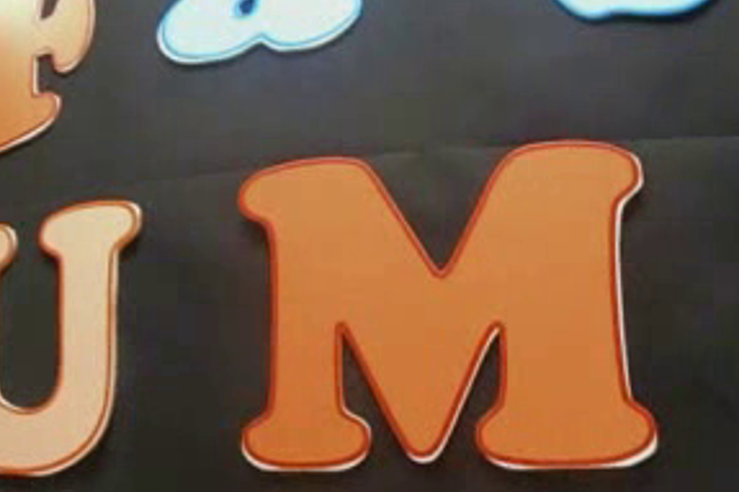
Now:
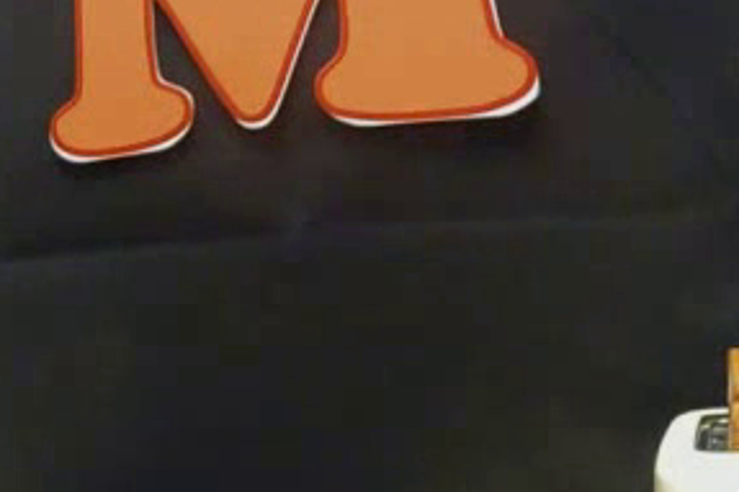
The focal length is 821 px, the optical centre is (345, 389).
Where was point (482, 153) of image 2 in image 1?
[605, 489]
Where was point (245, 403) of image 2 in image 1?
out of view
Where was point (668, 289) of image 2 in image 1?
out of view
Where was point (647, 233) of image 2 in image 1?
out of view
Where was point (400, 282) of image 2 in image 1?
out of view
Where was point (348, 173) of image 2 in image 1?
out of view
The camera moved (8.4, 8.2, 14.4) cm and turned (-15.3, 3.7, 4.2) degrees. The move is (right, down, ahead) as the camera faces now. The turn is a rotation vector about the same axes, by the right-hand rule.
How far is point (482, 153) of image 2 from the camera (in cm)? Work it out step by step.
Same point in image 1: (605, 489)
Lens distortion: too large to triangulate
Estimated depth: about 54.4 cm
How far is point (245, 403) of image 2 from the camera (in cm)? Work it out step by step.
Same point in image 1: out of view, so can't triangulate
Estimated depth: about 62.1 cm
